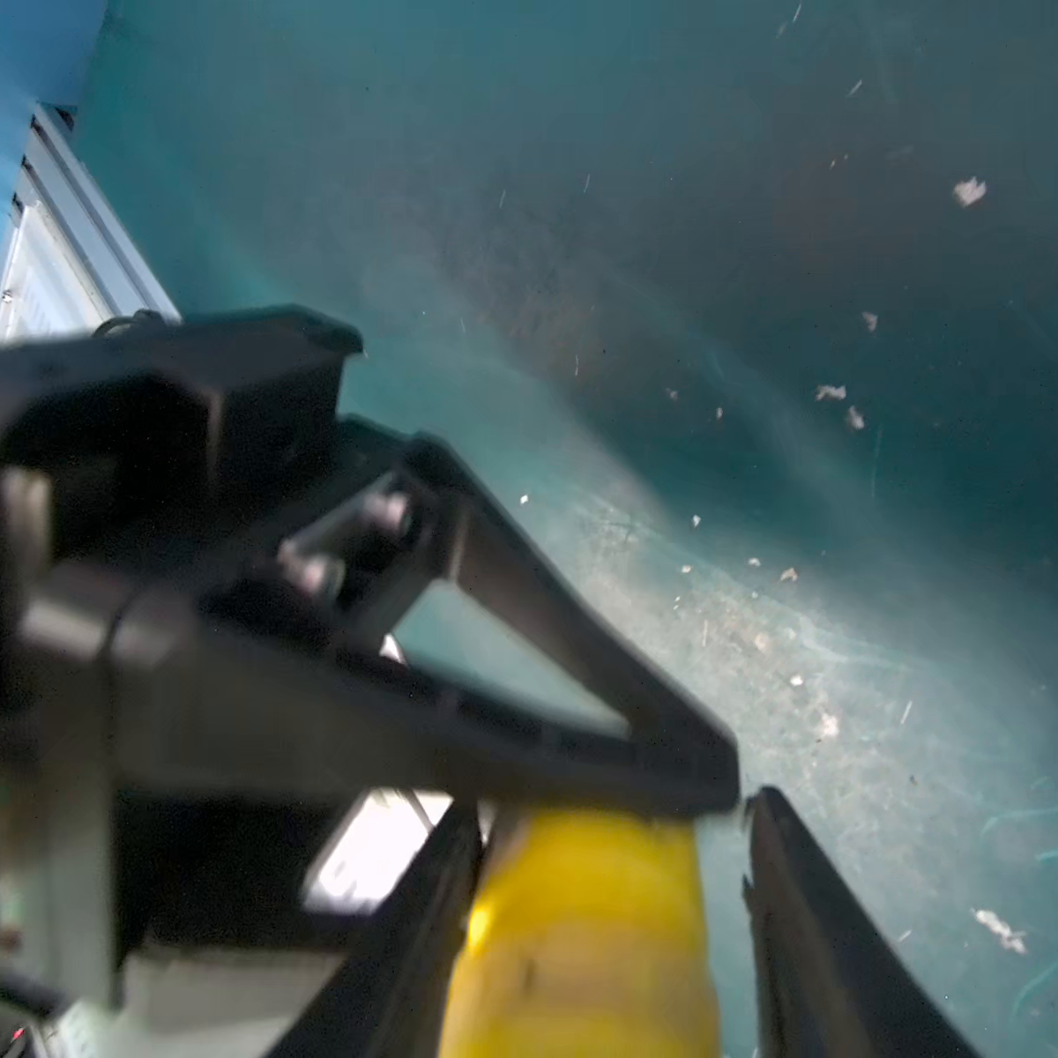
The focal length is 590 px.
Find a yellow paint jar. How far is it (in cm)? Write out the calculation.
Pixel: (582, 935)
Endpoints: (465, 933), (706, 933)
Apparent span = 706 - 465 = 241 px
Physical span ≈ 3.2 cm
Depth = focal length · physical span / apparent span = 590 · 3.2 / 241 = 7.8 cm
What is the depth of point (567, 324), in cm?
21.9
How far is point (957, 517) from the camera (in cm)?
16.4
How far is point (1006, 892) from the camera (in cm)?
16.3
